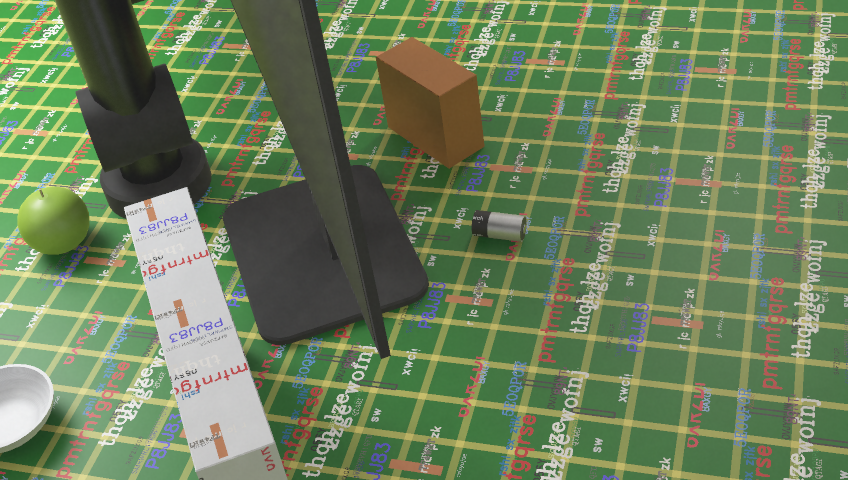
What's the depth of the surface at column 713, row 269 in this frame, in cm? Roughly is fine.
113 centimeters
The box at column 431, row 101 — depth, in cm? Roughly is fine.
124 centimeters
What's the distance from my viewpoint to the monitor at column 286, row 216, in cm? Roughly is fine.
125 centimeters
Is the battery at column 499, row 225 farther from the camera than the surface at column 74, row 130, or is it the other way around?
the surface at column 74, row 130
What's the camera depth reading for the surface at column 279, row 271, in cm? Roughly is fine.
119 centimeters
How far is the surface at column 407, row 269 from where the picture was taken, in cm? Roughly is fine.
117 centimeters
Quick one: depth of the surface at column 98, row 377, in cm? Roughly is fine.
113 centimeters
Estimate the camera's range to the surface at column 164, row 393. Report lengths in cm. Roughly is fine.
110 centimeters
